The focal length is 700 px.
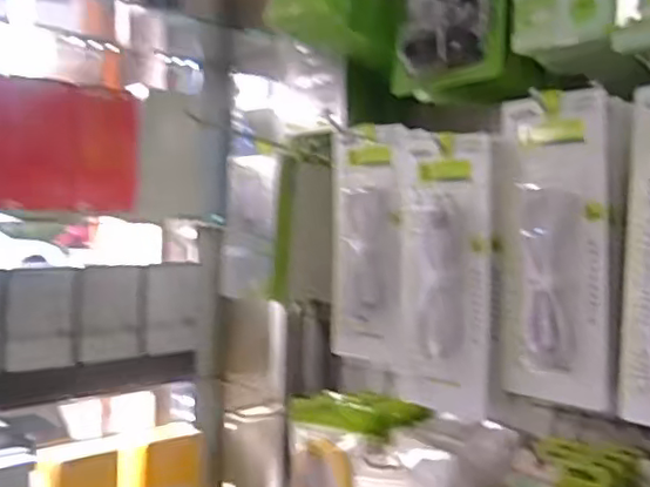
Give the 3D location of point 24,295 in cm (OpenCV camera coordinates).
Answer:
(-38.4, 6.5, 92.7)

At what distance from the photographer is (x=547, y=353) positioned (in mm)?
466

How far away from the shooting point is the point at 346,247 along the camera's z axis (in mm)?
631

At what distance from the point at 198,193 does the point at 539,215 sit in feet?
2.415

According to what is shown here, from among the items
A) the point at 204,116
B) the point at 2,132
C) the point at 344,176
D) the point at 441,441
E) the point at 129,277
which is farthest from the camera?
the point at 204,116

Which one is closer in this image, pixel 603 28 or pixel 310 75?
pixel 603 28

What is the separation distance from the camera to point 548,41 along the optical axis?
525mm

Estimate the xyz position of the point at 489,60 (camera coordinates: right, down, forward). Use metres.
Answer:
(0.143, -0.158, 0.591)

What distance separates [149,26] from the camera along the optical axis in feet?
3.861

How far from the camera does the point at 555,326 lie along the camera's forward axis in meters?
0.462

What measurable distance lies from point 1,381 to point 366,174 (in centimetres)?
57.8

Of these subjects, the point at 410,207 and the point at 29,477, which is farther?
the point at 29,477

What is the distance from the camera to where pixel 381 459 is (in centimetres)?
66.5

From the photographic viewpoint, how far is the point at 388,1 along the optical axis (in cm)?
66.9

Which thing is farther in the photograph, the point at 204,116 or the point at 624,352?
the point at 204,116

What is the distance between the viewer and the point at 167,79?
1201 millimetres

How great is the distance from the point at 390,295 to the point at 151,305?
0.569m

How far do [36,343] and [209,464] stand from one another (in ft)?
1.110

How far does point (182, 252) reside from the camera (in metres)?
1.110

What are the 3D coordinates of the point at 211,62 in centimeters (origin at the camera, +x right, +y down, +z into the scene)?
(-17.9, -28.9, 111.8)

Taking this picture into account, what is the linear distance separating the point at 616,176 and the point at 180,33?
0.890m

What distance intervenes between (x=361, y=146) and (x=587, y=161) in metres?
0.229

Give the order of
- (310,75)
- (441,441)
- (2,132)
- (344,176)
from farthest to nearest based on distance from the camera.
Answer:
(2,132) → (310,75) → (441,441) → (344,176)
